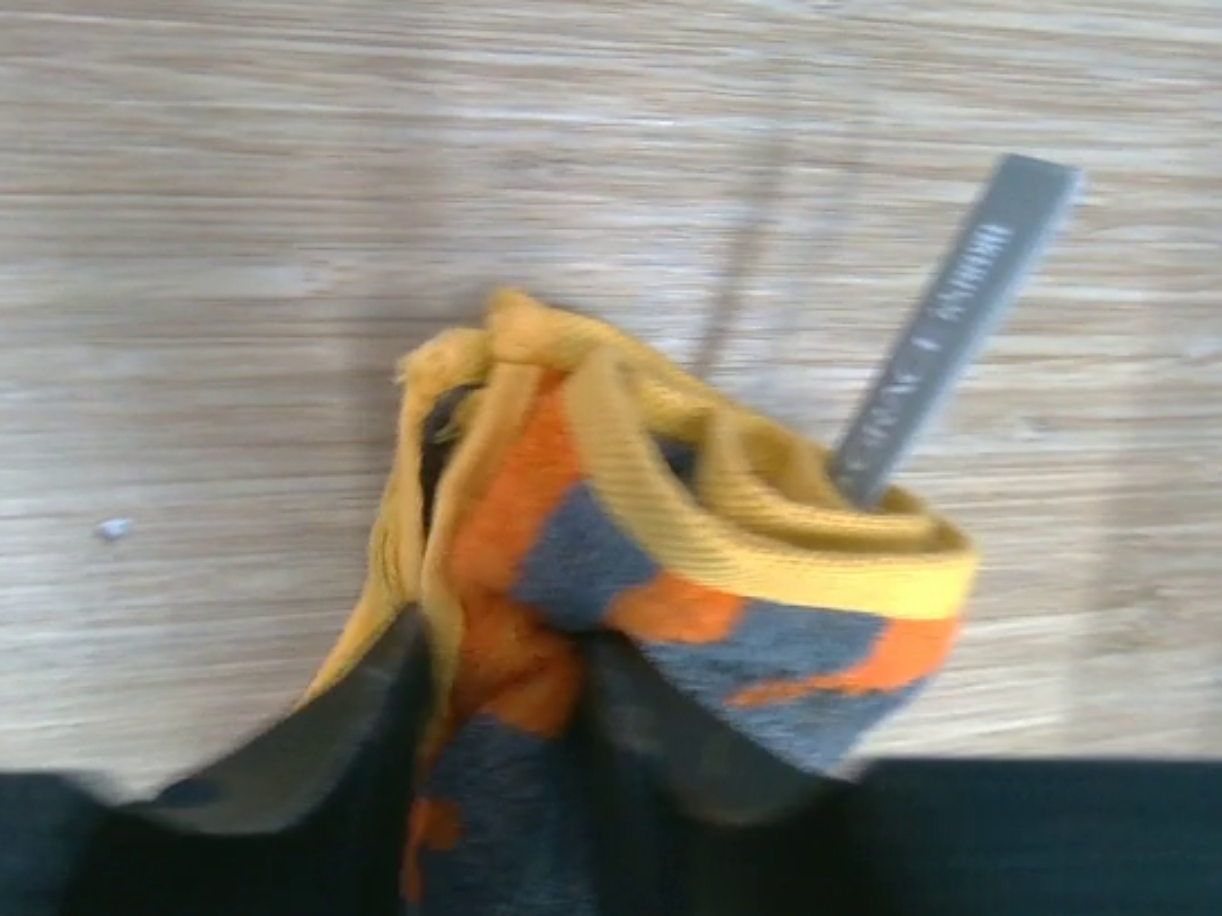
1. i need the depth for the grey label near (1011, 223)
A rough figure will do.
roughly 11 cm
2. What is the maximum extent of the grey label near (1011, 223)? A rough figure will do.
roughly 5 cm
